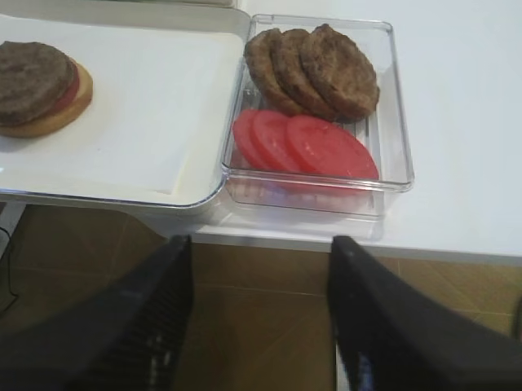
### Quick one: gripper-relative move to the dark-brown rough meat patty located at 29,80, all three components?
Left: 19.2 centimetres, up: 2.5 centimetres, forward: 23.9 centimetres

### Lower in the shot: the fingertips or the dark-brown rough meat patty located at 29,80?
The fingertips

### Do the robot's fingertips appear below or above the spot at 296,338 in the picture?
Above

